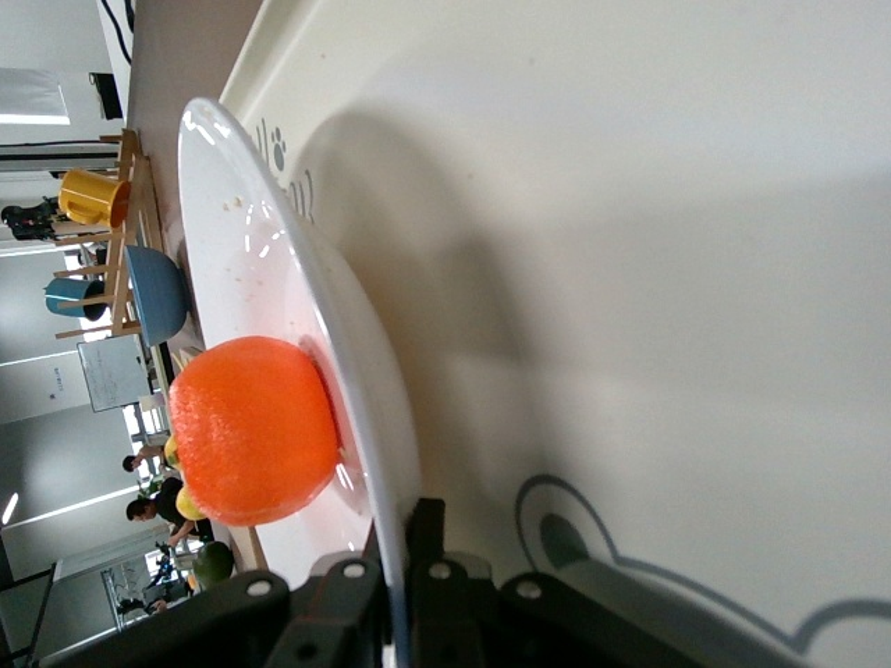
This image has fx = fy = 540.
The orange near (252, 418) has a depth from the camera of 17.9 centimeters.
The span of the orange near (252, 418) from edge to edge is 5.3 centimeters.
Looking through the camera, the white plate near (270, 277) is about 22.9 centimeters away.
